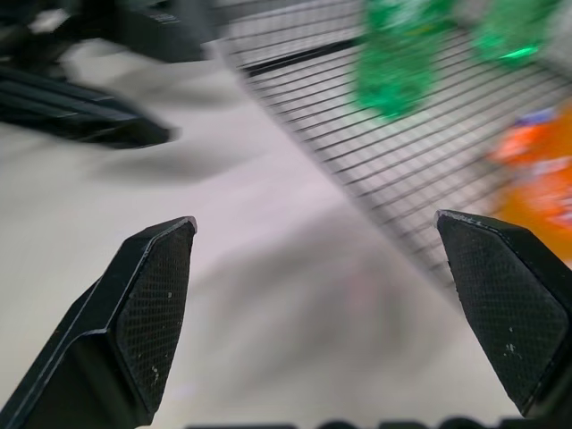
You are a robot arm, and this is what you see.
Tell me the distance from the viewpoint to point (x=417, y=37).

Roughly 22 centimeters.

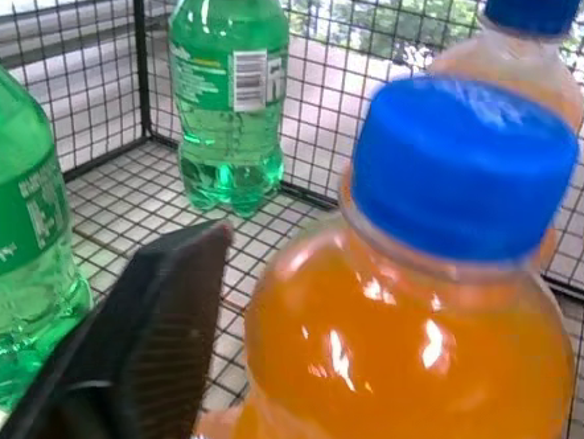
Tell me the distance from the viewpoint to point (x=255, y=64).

Roughly 27 centimeters.

